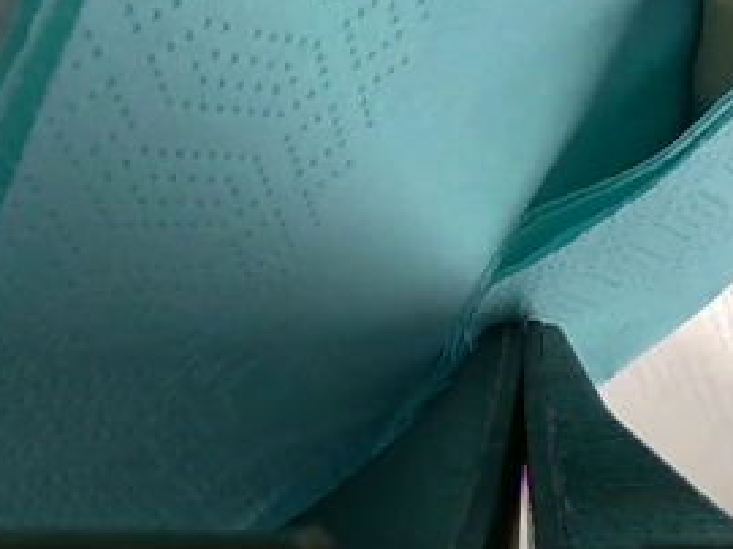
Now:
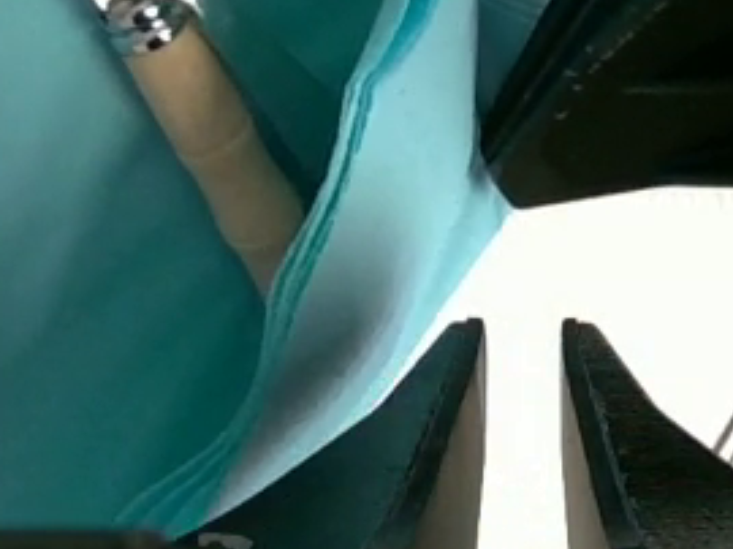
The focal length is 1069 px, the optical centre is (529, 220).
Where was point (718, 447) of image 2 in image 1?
out of view
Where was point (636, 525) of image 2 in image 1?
on the gripper
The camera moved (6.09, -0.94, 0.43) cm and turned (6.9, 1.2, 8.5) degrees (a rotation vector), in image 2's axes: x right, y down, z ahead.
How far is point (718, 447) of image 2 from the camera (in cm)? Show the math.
In image 1: out of view, so can't triangulate
Estimated depth ≈ 35.1 cm
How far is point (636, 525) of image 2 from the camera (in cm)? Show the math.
In image 1: it moves with the camera, so can't triangulate
Estimated depth ≈ 7.8 cm
